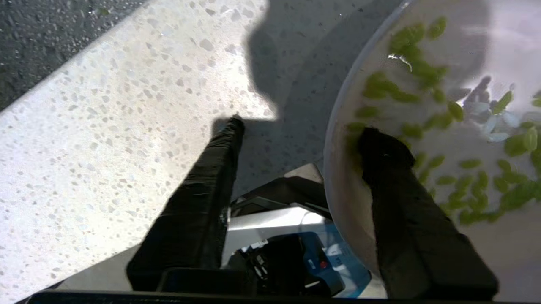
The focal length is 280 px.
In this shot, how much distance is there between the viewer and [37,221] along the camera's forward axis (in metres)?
0.171

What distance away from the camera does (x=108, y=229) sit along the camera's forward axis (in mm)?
173

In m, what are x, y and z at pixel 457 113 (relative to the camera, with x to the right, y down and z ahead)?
(0.097, -0.023, 0.144)

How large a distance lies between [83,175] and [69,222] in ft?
0.122

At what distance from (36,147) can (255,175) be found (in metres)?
0.127

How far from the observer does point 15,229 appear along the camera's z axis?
0.174m

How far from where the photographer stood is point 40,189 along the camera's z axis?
164 mm

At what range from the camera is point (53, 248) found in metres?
0.179

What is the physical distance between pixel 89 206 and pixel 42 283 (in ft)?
0.251

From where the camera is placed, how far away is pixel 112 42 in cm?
13.5

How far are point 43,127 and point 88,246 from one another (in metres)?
0.081

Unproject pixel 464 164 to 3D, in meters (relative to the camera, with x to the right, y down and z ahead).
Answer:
(0.108, 0.004, 0.154)

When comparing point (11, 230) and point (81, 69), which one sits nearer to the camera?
point (81, 69)

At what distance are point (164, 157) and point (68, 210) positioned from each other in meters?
0.075

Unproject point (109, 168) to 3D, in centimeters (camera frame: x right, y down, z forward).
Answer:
(-9.5, 0.7, 15.8)

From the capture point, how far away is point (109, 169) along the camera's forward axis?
158 millimetres

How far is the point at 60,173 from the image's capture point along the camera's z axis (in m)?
0.160

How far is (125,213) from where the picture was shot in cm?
16.9

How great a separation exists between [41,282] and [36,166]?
0.089 m
